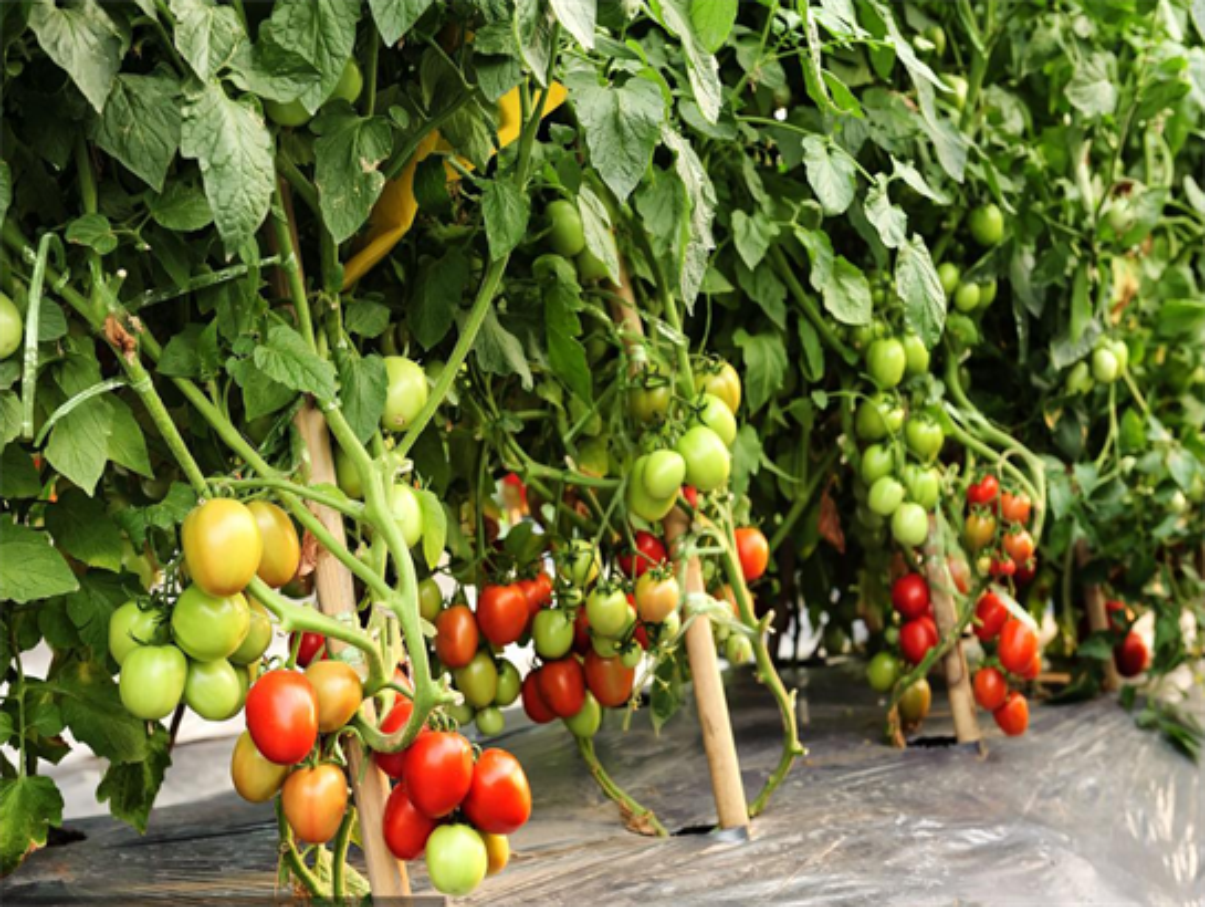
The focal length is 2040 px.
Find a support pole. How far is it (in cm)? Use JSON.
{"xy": [341, 602], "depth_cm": 146.2}
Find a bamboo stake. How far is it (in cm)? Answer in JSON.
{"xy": [699, 629], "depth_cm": 194.1}
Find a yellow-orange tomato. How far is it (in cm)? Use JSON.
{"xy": [222, 545], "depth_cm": 128.3}
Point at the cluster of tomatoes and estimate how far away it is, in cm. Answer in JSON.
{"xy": [206, 616], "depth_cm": 132.0}
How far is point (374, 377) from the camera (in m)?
1.416
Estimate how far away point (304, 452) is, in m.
1.408
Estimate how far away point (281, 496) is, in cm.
137.7
